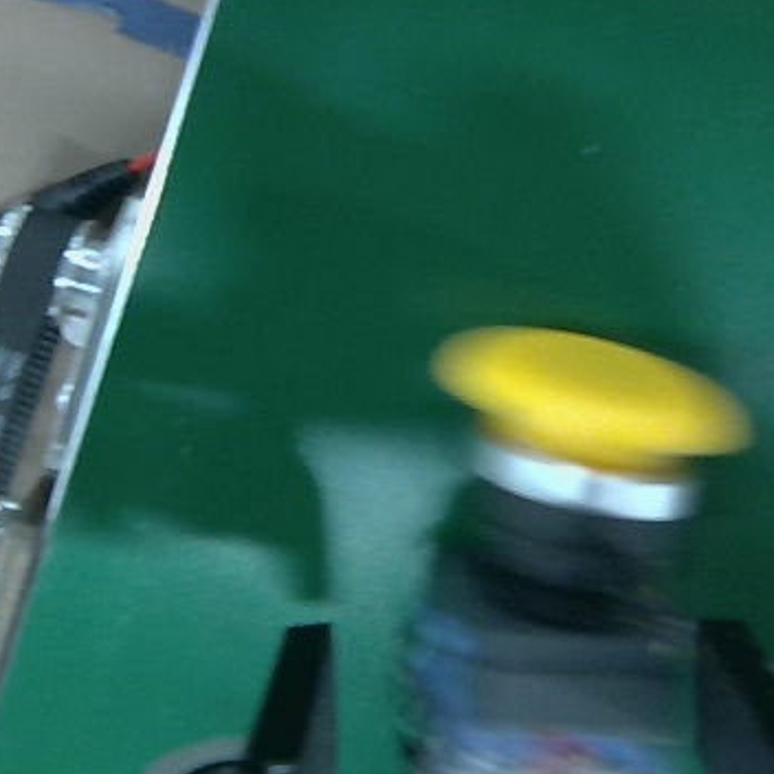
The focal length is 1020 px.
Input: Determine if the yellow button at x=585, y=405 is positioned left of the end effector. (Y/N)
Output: N
